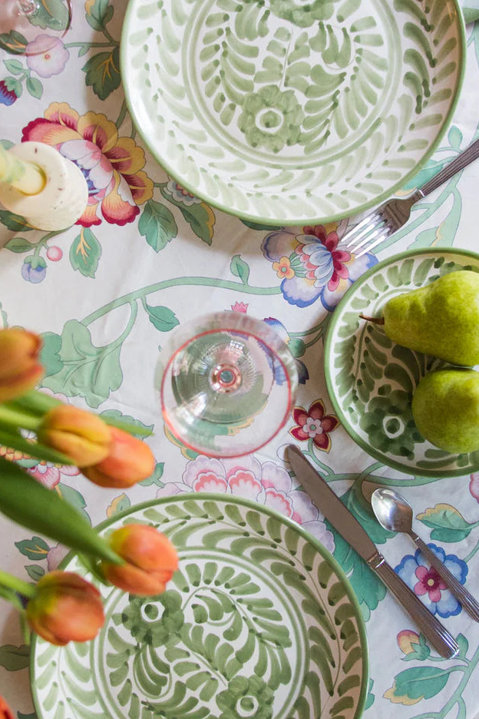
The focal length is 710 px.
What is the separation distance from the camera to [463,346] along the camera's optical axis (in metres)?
0.67

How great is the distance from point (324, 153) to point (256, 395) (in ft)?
0.88

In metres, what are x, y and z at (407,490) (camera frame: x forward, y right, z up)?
(0.76, 0.18, -0.14)

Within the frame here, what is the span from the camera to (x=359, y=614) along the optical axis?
0.70m

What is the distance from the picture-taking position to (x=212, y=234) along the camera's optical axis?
29.7 inches

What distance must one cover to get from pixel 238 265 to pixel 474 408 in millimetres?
279

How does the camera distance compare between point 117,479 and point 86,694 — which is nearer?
point 117,479

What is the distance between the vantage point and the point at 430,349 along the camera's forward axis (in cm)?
70

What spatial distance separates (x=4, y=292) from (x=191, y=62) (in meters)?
0.31

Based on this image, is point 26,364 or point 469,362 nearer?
point 26,364

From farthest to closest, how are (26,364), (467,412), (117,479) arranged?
(467,412) → (117,479) → (26,364)

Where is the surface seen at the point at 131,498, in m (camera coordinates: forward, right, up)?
(0.74, -0.11, -0.14)

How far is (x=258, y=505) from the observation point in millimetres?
703

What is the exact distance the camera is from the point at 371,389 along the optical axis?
2.41ft

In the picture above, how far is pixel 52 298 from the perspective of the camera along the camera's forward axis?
29.3 inches

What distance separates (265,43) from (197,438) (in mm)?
419

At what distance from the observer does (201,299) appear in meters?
0.75

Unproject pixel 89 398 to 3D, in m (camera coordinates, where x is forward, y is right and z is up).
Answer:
(0.74, -0.16, -0.04)

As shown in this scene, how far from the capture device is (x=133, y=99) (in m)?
0.72

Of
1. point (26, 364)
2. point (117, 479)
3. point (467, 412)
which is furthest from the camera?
point (467, 412)

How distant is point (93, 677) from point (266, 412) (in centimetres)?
32

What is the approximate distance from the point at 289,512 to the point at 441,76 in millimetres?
477
